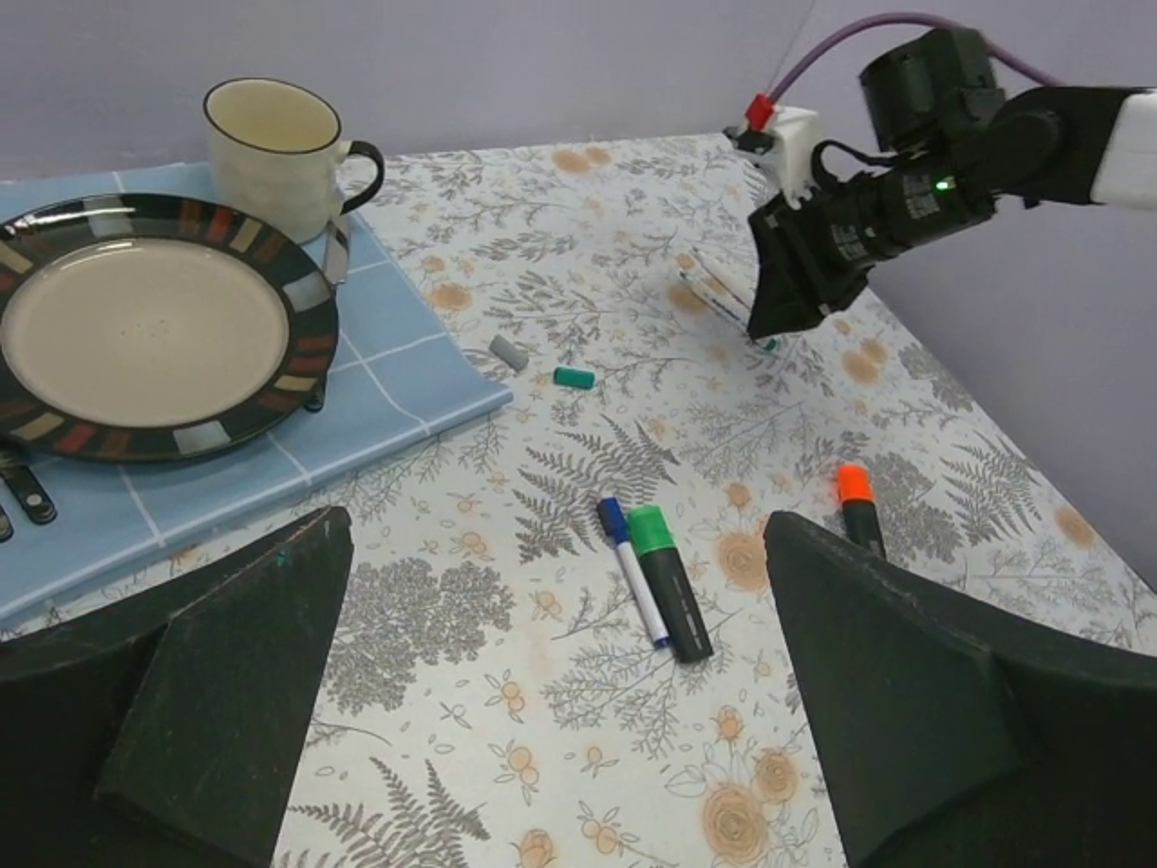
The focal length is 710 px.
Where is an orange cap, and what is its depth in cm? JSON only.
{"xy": [854, 480], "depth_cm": 56.3}
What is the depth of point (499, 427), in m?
0.503
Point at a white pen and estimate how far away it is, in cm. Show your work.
Position in the image: (611, 519)
Edges: (604, 500), (666, 646)
Span in the image = √((666 − 604)² + (646 − 500)²) = 159 px
Physical span ≈ 10.3 cm
Depth = focal length × physical span / span in the image = 710 × 10.3 / 159 = 46.0 cm
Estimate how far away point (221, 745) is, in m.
0.095
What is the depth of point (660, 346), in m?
0.606
